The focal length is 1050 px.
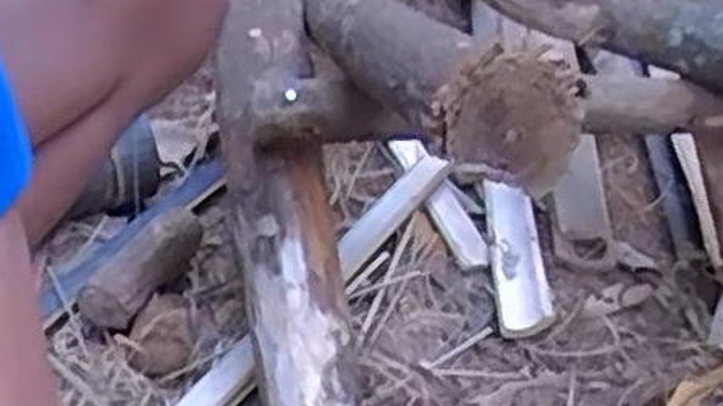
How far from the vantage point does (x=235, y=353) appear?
768mm

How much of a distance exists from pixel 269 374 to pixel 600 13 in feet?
1.343

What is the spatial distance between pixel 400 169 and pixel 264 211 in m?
0.338

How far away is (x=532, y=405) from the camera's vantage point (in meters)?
0.733

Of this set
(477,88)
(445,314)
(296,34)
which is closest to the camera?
(477,88)

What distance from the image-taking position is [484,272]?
88.2cm

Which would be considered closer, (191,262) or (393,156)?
(191,262)

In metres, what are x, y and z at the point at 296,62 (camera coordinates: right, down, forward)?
(-0.044, -0.096, 0.718)

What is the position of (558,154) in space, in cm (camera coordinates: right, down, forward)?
(8.2, -2.0, 43.3)

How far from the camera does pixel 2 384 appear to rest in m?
0.270

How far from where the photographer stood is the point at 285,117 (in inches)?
26.15

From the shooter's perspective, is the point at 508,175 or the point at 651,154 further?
the point at 651,154

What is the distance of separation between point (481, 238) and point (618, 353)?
168 mm

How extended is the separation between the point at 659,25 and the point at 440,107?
408mm

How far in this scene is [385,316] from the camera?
825 mm

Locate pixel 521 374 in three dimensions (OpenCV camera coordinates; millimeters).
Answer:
(119, 128, 778)

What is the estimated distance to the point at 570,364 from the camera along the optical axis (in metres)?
0.788

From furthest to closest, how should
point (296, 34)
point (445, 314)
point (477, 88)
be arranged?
point (445, 314) → point (296, 34) → point (477, 88)

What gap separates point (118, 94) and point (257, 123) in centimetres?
19.0

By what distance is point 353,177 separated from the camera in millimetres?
1006

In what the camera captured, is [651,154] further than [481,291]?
Yes

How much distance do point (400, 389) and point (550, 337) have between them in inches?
5.28

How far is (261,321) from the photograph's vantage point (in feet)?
2.224
